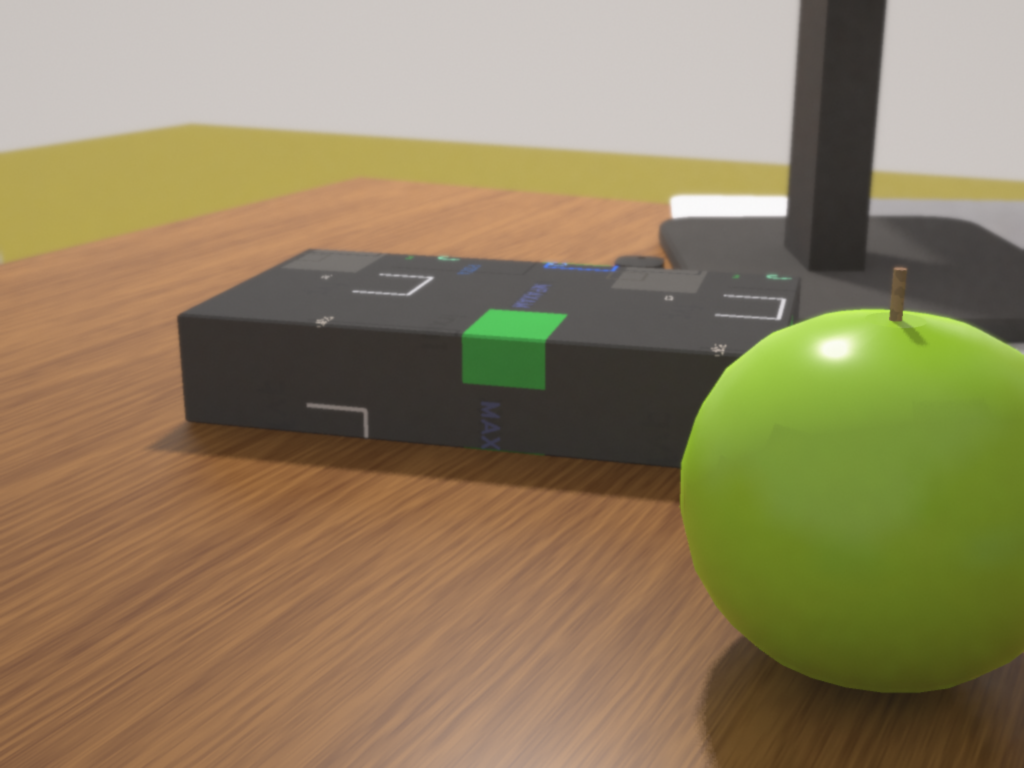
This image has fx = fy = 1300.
**Which lies at a shorter distance from the camera: the box at (476, 351) or the surface at (909, 630)? Reply in plain English.**
The surface at (909, 630), by the look of it.

**Checking: how far is the surface at (987, 549) from my camera right now? Reply in plain English.**
It's roughly 23 centimeters from the lens.

**Can you measure the surface at (838, 65) to the box at (476, 351)? Reply in plain English.**
About 26 centimeters, straight-line.

**What's the depth of the surface at (838, 65) in this frame? Reply in plain English.**
I'd say 55 centimeters.

**How far does the surface at (740, 605) lie from the point of view of this shot? Reply in plain English.**
Its depth is about 25 centimeters.

